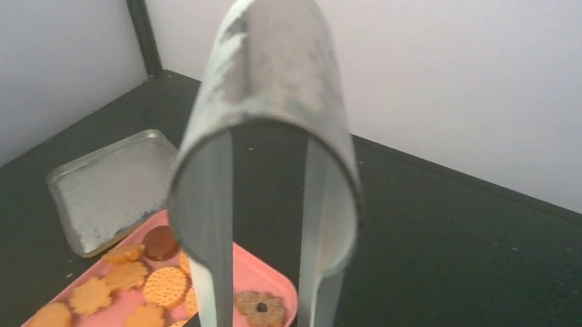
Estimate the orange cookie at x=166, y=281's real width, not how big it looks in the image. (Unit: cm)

I'd estimate 4.6 cm.

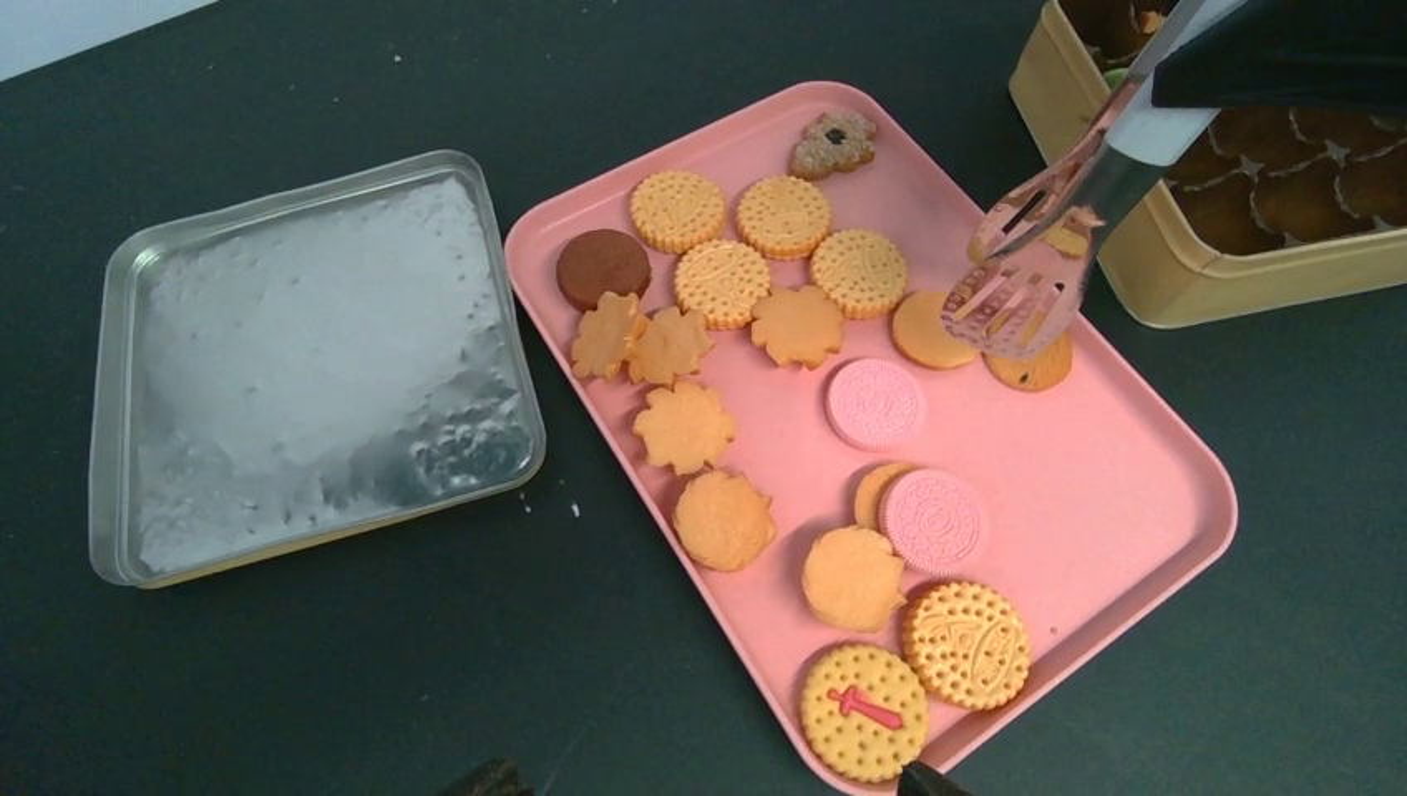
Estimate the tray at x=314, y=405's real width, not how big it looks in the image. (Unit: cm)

I'd estimate 18.7 cm.

